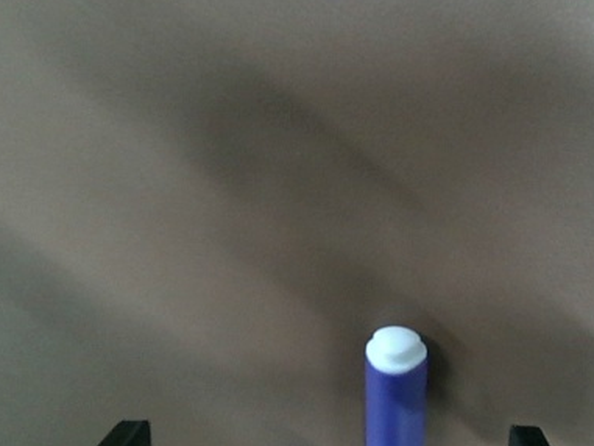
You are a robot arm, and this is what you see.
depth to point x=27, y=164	16.4 centimetres
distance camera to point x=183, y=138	14.9 centimetres
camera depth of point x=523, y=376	15.0 centimetres
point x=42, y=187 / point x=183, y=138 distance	4.4 centimetres
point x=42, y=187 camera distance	16.6 centimetres
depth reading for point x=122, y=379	18.6 centimetres
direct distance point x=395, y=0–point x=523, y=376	9.7 centimetres
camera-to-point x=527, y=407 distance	15.3 centimetres
